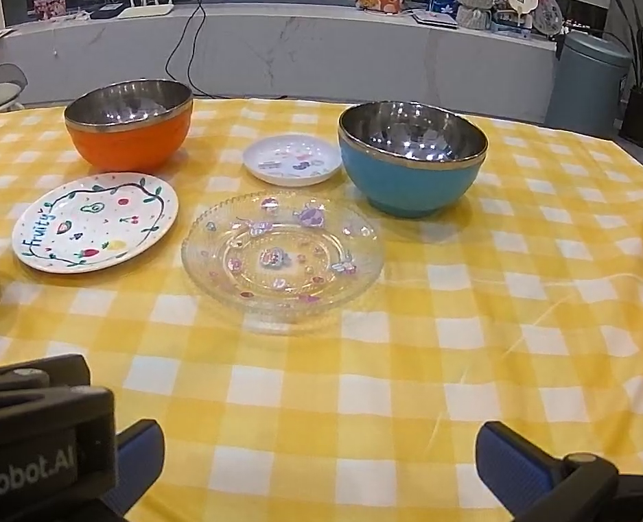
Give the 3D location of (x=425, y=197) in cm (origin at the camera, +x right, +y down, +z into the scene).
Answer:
(8.3, -5.1, 40.5)

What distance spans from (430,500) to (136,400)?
170mm

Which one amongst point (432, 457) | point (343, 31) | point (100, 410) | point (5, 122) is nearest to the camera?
point (100, 410)

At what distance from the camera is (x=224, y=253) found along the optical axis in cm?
37.7

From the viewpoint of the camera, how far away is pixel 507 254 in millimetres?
402

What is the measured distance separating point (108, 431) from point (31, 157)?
21.43 inches

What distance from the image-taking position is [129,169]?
450mm

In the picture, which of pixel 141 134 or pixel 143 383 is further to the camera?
pixel 141 134

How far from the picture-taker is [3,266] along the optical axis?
1.172 ft

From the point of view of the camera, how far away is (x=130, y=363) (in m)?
0.29

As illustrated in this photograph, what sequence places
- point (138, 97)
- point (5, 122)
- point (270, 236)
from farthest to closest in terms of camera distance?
1. point (5, 122)
2. point (138, 97)
3. point (270, 236)

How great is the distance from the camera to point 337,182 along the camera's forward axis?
47.5cm

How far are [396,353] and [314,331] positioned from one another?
0.05 m

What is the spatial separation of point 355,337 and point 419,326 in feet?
0.15

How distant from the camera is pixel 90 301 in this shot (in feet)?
1.09

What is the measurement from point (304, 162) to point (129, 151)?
0.547 feet

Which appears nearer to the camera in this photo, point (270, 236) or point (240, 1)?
point (270, 236)

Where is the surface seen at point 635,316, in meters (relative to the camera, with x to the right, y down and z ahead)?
(0.244, 0.039, 0.345)

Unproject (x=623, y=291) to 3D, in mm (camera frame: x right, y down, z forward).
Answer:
(246, 21, 369)

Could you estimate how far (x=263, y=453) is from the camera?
252 millimetres

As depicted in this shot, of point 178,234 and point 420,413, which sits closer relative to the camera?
point 420,413

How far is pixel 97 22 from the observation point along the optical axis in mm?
1576

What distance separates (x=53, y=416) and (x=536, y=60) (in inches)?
73.81
